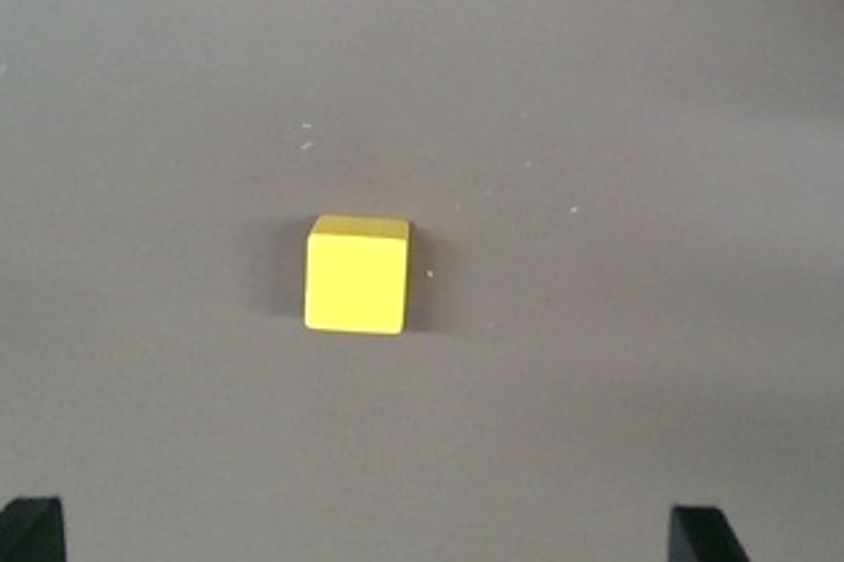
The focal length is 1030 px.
I'm curious how wide the yellow block at (359, 253) is. In millimetres, please.
49
